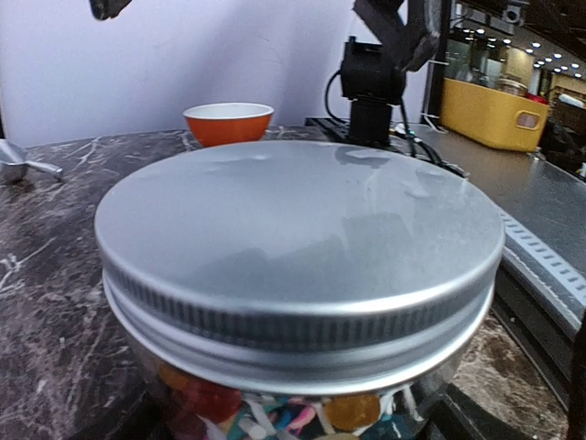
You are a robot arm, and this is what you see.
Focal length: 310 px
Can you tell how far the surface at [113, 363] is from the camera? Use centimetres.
The surface at [113, 363] appears at a camera distance of 12.7 centimetres.
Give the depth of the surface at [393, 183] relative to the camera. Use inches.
From the viewpoint of this photo, the surface at [393, 183] is 2.6 inches away.
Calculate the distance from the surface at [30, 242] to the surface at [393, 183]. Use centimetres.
The 3D distance between the surface at [30, 242] and the surface at [393, 183] comes to 28.0 centimetres.
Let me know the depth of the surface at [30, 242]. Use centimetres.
The range from the camera to the surface at [30, 242] is 20.7 centimetres.
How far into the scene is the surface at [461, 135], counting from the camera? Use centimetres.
The surface at [461, 135] sits 60.4 centimetres from the camera.
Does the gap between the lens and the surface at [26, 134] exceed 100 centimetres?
No
